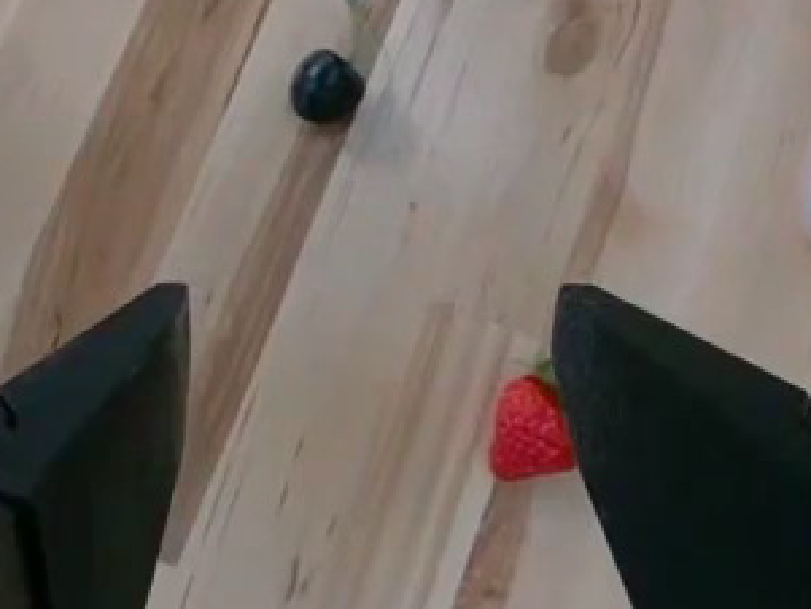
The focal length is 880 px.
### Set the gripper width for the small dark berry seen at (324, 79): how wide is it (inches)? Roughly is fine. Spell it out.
One inch.

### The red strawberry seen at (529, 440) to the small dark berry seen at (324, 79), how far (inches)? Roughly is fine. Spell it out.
Five inches.

